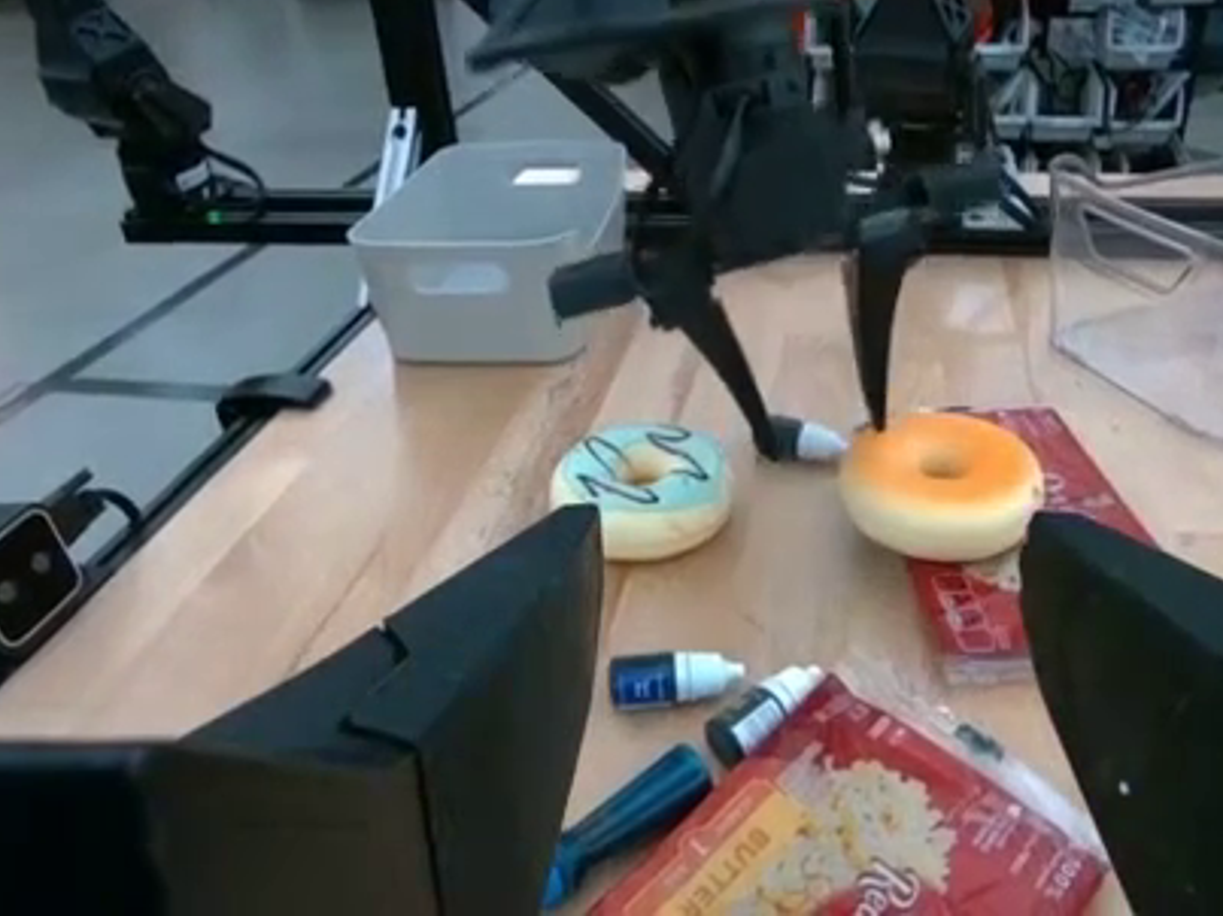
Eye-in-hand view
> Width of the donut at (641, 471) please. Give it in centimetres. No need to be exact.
8cm
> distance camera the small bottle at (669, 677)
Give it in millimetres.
355mm
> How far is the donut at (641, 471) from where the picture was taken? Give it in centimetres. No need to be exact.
44cm
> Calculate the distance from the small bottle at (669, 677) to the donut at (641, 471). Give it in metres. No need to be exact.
0.11m
